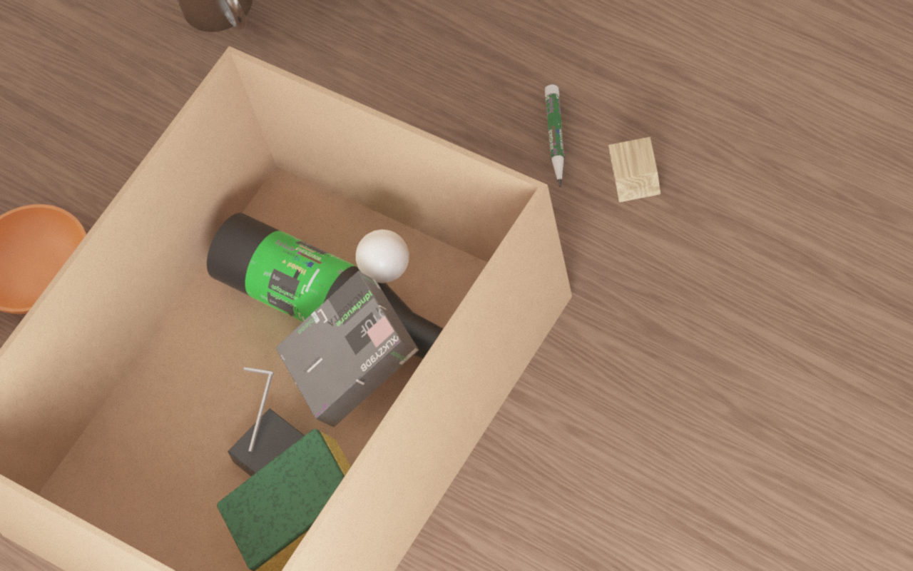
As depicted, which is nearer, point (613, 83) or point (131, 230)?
point (131, 230)

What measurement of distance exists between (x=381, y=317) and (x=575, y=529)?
0.22 m

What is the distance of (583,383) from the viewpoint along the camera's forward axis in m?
1.82

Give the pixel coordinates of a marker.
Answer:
[555, 130]

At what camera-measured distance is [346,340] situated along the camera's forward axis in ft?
5.82

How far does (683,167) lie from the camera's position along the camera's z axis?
6.253 ft

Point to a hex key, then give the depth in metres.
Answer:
[262, 402], 1.814 metres

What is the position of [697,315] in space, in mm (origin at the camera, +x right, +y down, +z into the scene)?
(195, 24, 1833)

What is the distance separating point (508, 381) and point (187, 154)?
0.32m

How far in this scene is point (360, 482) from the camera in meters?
1.63

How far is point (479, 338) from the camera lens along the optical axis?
1.72 m

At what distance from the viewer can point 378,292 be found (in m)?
1.79

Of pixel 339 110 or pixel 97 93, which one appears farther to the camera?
pixel 97 93

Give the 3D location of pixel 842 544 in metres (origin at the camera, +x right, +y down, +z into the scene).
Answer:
(0.292, 0.196, 1.715)

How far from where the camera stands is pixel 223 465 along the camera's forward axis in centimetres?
182.7

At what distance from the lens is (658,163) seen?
1.91m

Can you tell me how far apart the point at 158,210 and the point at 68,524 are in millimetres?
298

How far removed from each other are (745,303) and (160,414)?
485mm
